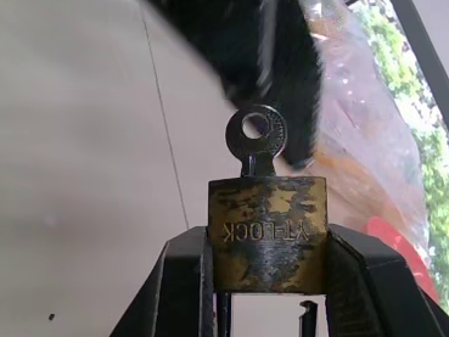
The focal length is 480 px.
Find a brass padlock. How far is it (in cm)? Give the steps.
Position in the image: (267, 217)
Endpoints: (209, 200), (325, 200)
Span in the image = 325 − 209 = 116 px
Physical span ≈ 2.4 cm
Depth = focal length × physical span ÷ span in the image = 480 × 2.4 ÷ 116 = 9.9 cm
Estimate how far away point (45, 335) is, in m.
0.19
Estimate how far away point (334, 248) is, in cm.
8.8
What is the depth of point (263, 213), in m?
0.10
